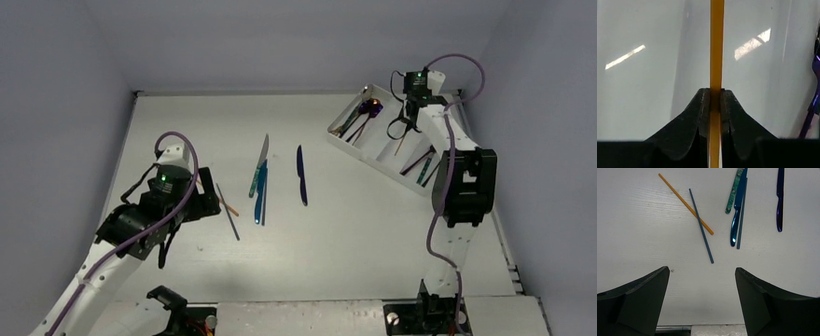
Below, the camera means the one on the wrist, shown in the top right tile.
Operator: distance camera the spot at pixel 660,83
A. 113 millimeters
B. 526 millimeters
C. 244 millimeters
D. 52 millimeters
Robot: C. 244 millimeters
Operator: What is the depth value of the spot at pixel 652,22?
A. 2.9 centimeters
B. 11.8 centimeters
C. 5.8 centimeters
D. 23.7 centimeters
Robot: D. 23.7 centimeters
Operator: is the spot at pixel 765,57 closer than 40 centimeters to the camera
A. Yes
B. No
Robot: A. Yes
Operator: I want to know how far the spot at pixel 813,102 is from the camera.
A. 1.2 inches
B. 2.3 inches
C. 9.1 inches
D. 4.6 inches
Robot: C. 9.1 inches
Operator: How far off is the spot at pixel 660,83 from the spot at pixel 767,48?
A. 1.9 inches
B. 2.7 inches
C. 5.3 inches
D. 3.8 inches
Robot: D. 3.8 inches
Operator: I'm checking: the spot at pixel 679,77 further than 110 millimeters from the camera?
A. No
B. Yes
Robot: B. Yes
